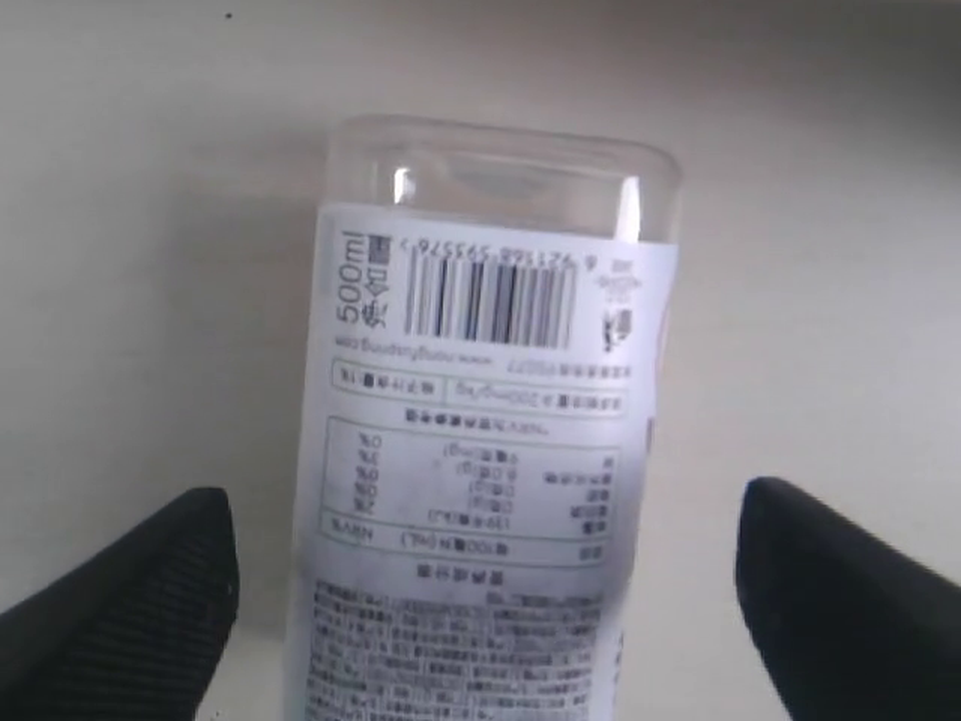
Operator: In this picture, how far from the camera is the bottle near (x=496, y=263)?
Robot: approximately 11.2 cm
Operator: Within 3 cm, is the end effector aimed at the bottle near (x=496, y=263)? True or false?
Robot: false
